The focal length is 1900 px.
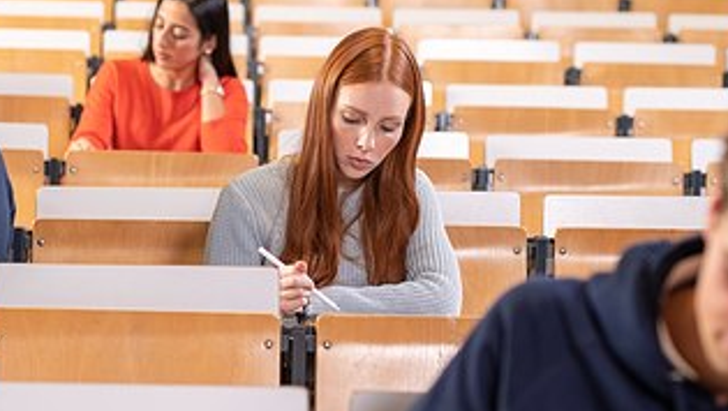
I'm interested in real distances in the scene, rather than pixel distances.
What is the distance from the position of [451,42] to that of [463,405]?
13.8ft

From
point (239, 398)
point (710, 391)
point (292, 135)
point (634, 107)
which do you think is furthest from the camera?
point (634, 107)

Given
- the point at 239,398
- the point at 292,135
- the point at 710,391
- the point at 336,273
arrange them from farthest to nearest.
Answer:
the point at 292,135, the point at 336,273, the point at 239,398, the point at 710,391

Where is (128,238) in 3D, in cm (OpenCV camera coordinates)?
(-42, 6, 338)

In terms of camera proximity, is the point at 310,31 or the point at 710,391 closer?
the point at 710,391

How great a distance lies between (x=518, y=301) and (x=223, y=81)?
2.88 meters

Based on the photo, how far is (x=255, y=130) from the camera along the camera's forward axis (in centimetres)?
498

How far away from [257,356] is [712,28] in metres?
3.85

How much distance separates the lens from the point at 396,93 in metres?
2.92

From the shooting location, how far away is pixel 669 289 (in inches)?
62.7

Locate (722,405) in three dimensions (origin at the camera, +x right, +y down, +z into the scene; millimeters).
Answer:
(296, 166, 1590)

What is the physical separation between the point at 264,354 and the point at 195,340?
0.10 meters

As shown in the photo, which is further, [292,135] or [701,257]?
[292,135]

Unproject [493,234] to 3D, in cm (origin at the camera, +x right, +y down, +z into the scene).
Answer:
(24, 5, 348)

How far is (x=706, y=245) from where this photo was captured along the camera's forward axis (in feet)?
5.22

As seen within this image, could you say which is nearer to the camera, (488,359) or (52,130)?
(488,359)

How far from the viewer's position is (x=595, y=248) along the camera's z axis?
348cm

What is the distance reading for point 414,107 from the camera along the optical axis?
2986mm

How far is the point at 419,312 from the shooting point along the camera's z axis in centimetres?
302

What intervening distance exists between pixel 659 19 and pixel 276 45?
169 centimetres

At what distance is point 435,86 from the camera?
5.26 meters

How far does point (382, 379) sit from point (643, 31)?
3.66 m

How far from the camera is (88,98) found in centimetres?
442
